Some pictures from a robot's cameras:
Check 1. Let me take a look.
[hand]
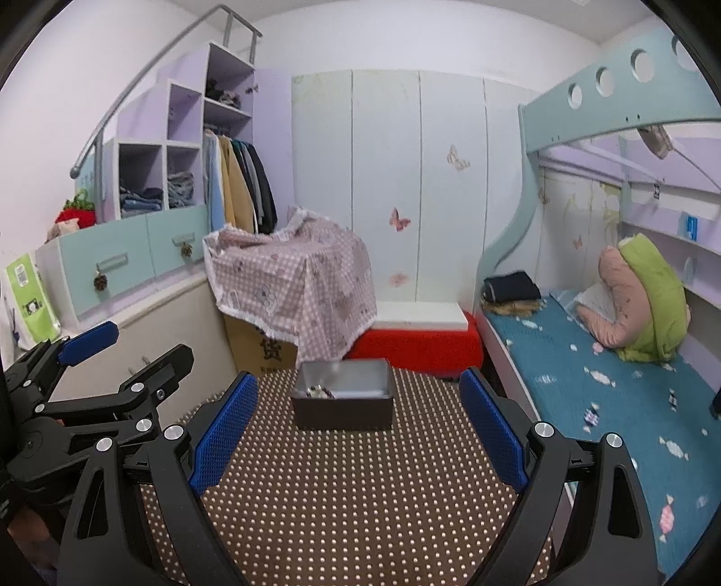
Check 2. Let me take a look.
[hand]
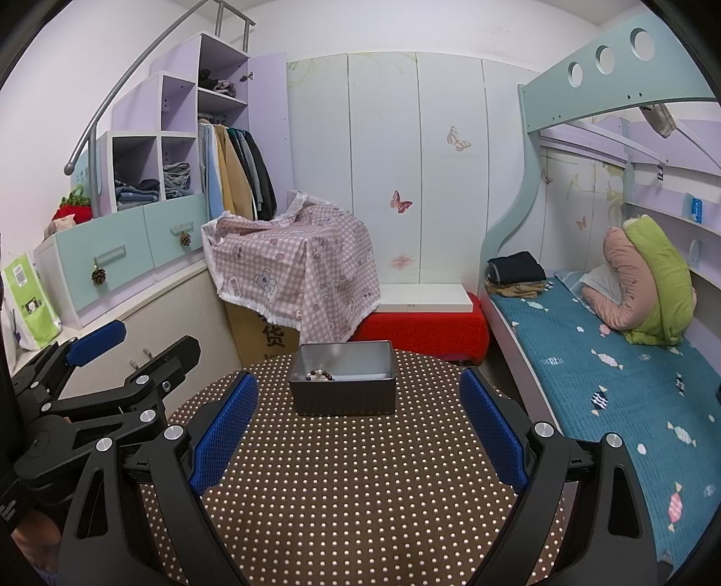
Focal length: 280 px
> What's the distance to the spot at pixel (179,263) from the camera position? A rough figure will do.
Roughly 97 cm.
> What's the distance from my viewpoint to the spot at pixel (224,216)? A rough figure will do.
Depth: 102 cm.
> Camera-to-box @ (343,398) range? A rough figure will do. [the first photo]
It's about 36 cm away.
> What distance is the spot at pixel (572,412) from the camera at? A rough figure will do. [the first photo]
It's roughly 66 cm from the lens.
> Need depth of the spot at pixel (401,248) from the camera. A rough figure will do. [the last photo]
165 cm, roughly.
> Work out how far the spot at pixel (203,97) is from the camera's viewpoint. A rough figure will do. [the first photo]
Roughly 91 cm from the viewpoint.
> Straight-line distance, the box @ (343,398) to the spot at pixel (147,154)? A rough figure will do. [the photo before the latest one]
~118 cm
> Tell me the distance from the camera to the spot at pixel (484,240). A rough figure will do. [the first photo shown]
About 154 cm from the camera.
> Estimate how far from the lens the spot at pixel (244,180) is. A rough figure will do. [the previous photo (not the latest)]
The depth is 127 cm.
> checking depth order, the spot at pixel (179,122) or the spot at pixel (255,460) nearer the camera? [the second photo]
The nearer one is the spot at pixel (255,460).
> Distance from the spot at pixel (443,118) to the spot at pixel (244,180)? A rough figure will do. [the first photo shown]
Around 117 cm.
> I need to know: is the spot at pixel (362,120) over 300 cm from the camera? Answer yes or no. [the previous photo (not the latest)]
No.
